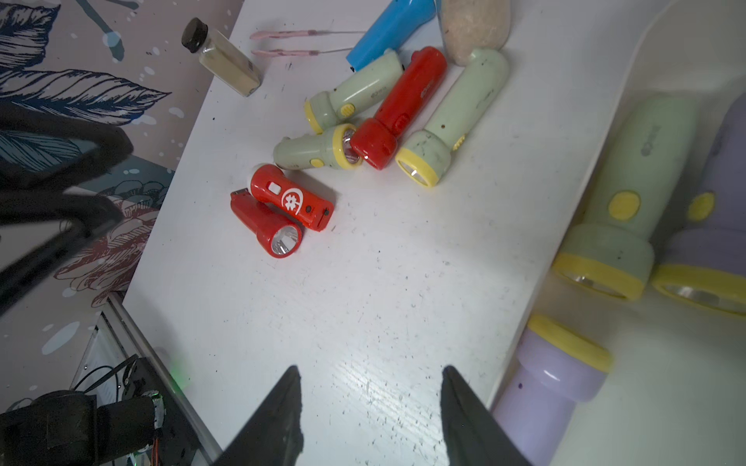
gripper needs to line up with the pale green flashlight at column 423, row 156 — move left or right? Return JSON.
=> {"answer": "right"}
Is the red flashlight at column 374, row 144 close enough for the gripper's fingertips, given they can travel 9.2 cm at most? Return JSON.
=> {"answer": false}
